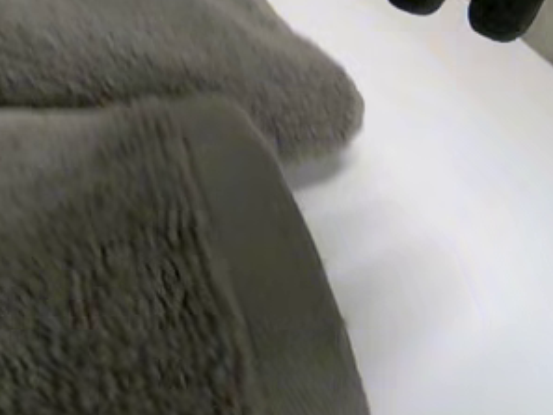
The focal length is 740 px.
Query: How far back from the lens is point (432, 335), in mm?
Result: 363
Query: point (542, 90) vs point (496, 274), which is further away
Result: point (542, 90)
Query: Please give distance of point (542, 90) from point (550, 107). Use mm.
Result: 18
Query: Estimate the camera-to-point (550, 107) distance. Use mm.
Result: 520
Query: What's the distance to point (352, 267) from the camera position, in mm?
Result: 366
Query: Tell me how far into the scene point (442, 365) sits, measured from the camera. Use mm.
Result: 356
